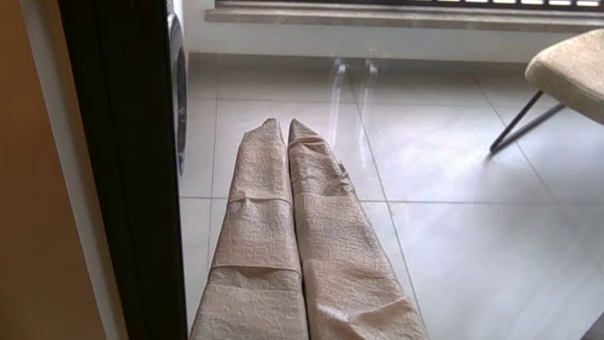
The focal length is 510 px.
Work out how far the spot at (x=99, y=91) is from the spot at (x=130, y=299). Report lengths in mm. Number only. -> 403
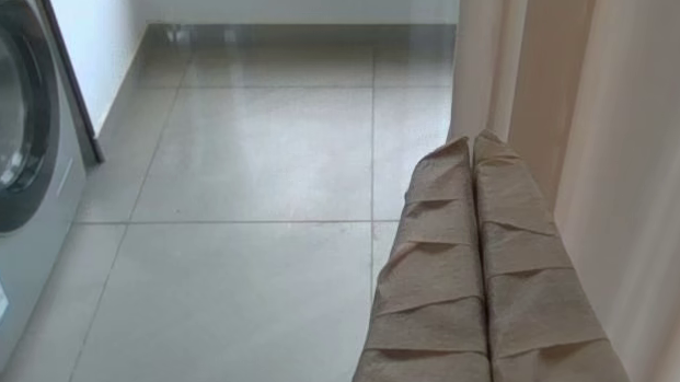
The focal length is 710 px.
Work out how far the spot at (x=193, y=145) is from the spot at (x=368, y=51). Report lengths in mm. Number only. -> 586
